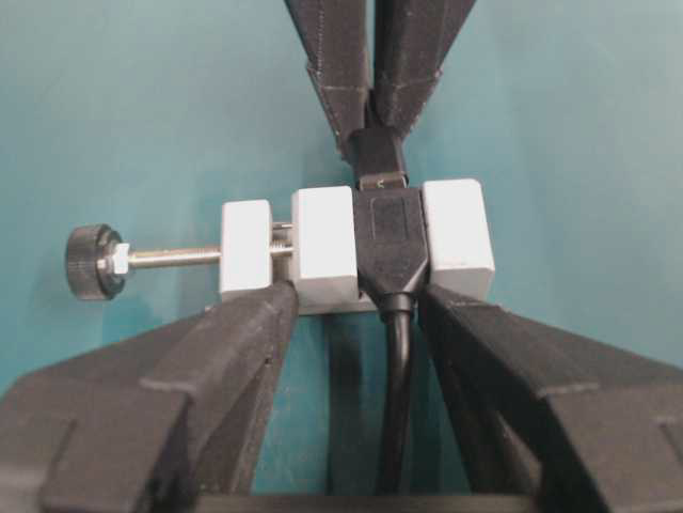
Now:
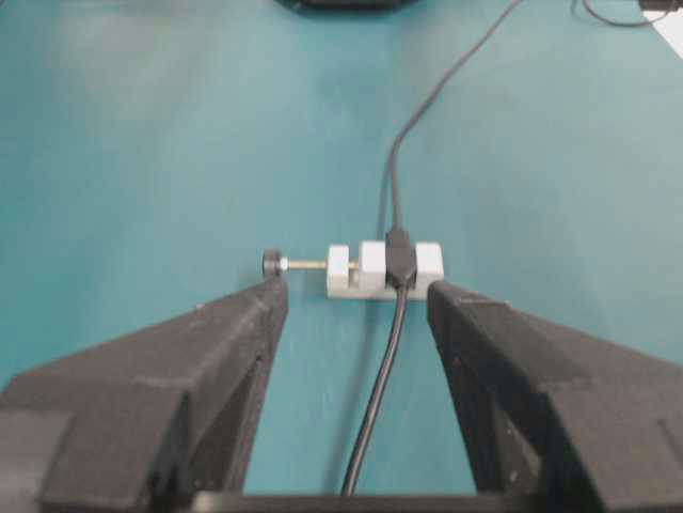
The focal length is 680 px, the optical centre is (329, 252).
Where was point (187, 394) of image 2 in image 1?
on the gripper
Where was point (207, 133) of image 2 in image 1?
out of view
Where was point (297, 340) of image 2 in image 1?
hidden
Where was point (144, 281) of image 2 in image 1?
out of view
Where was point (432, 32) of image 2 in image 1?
out of view
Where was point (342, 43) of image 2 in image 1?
out of view
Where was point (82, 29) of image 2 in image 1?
out of view
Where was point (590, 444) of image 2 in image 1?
on the gripper
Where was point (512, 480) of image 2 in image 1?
on the gripper
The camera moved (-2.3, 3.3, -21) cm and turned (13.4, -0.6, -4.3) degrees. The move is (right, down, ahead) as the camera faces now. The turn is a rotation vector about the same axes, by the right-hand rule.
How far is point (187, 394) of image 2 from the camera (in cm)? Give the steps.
In image 1: it moves with the camera, so can't triangulate
Estimated depth ≈ 8.8 cm
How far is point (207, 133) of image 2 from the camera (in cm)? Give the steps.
In image 1: out of view, so can't triangulate
Estimated depth ≈ 50.1 cm
